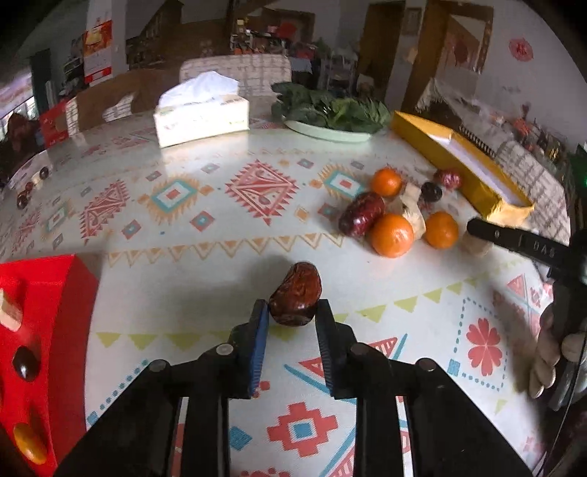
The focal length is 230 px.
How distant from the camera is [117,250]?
5.79 inches

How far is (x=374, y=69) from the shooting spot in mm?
2350

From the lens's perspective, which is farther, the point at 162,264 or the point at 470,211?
the point at 470,211

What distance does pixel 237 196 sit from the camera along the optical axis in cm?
20.1

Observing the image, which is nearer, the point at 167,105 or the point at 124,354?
the point at 124,354

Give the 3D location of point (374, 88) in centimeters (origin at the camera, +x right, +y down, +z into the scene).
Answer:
(118.9, -229.8, 250.4)

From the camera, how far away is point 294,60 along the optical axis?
1.906 m

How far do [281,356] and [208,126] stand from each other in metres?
0.297

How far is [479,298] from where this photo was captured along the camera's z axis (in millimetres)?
151

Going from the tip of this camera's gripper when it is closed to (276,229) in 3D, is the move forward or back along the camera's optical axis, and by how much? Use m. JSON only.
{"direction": "forward", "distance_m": 0.048}

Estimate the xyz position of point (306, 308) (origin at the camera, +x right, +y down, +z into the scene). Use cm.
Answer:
(0.7, 3.0, 10.9)

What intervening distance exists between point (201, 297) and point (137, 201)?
0.136m

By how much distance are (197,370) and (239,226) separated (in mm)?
129

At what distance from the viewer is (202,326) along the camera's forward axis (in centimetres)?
12.2

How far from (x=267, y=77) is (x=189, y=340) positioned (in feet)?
2.749

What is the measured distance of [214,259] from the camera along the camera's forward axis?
0.503 ft

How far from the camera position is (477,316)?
0.139 m

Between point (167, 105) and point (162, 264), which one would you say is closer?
point (162, 264)

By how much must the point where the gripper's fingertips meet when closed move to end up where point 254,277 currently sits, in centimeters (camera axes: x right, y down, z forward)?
(-2.5, -1.5, 1.8)

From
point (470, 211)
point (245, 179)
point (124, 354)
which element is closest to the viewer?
point (124, 354)

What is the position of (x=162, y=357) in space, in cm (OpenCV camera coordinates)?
(-7.5, 6.4, 10.4)

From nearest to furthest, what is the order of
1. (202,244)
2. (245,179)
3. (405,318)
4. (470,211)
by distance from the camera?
(405,318) → (202,244) → (245,179) → (470,211)

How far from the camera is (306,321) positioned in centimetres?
11.3

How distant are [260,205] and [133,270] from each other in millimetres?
120

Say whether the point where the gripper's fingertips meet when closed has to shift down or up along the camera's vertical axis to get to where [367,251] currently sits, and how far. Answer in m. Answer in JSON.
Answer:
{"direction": "up", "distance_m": 0.032}

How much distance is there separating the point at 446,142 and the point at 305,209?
1.724ft

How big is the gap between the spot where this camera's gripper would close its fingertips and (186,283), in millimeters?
72
